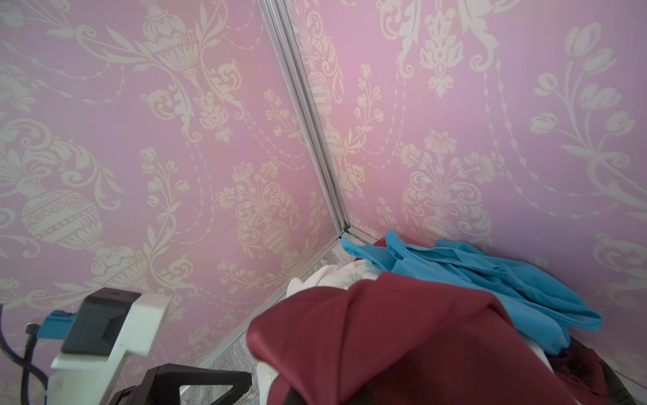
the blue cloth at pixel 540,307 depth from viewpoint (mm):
306
